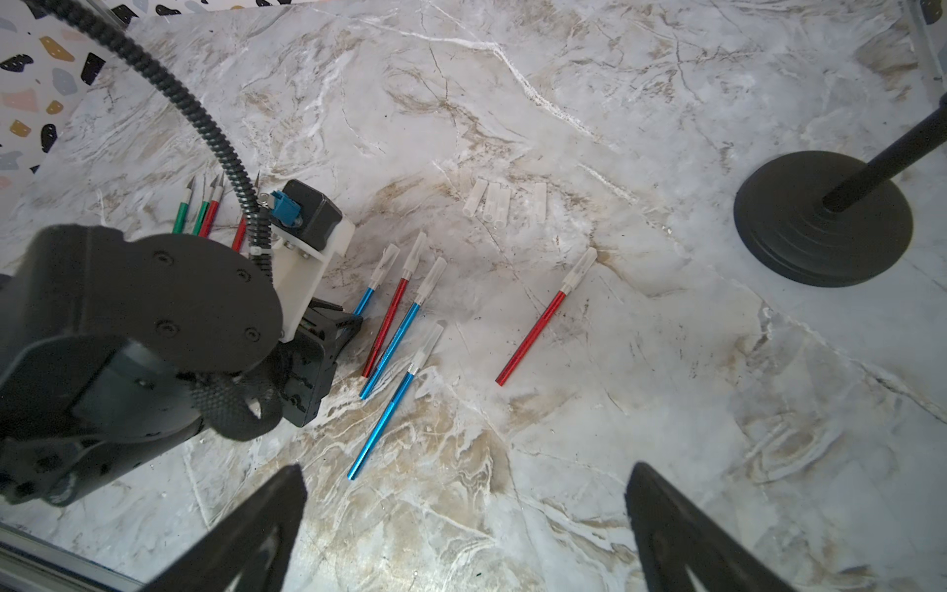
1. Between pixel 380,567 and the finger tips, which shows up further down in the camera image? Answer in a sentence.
In the camera image, pixel 380,567 appears further down.
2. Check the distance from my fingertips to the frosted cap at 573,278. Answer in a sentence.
The distance from the fingertips to the frosted cap at 573,278 is 0.230 meters.
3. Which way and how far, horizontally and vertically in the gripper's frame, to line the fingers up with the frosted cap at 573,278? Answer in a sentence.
Aligning the claw with the frosted cap at 573,278 in the end effector's frame takes 0.093 meters right and 0.032 meters down.
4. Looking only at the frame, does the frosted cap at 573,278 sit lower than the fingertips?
No.
